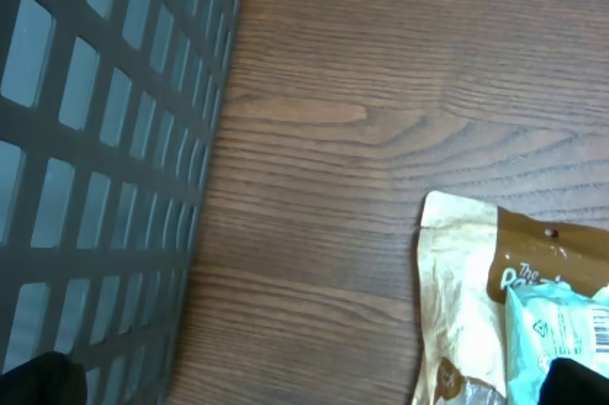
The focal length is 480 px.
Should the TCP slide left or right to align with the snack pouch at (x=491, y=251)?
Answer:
right
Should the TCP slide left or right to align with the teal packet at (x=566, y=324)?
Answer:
right
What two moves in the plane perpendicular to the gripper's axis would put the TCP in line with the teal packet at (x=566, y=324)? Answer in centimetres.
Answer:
13.8 cm right, 8.8 cm down
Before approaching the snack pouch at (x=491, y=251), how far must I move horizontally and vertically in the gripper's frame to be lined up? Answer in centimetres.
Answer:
10.9 cm right, 6.7 cm down
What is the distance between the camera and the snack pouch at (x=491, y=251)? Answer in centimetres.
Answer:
about 27.2 cm
